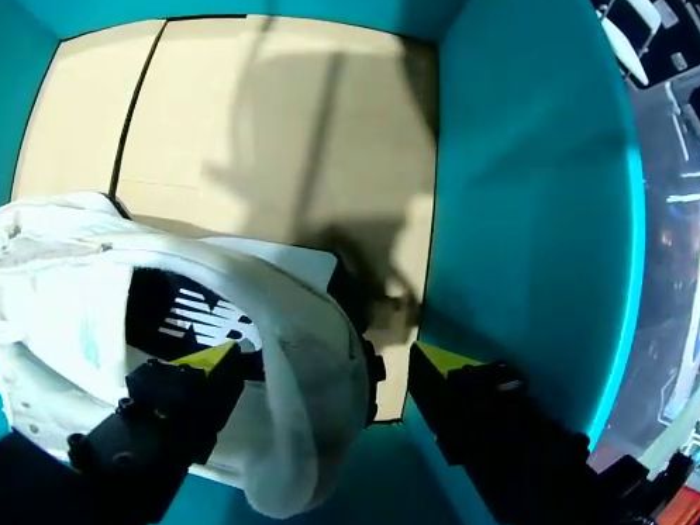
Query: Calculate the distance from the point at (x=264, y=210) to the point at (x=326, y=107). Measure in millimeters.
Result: approximately 75 mm
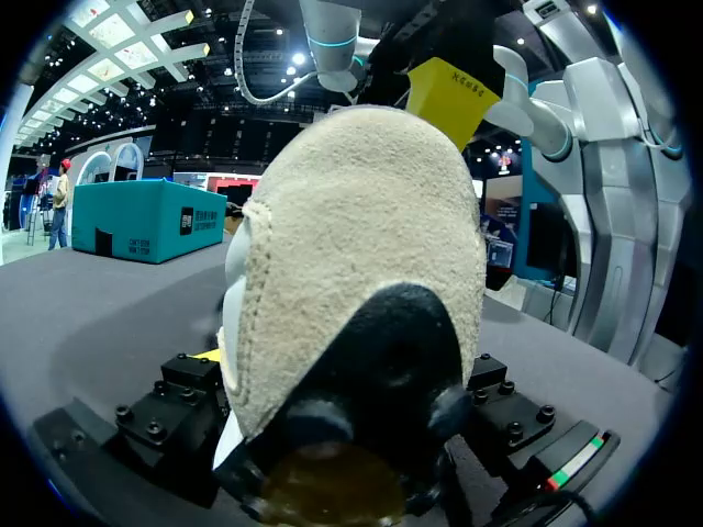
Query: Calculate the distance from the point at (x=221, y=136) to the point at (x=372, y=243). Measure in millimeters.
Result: approximately 5967 mm
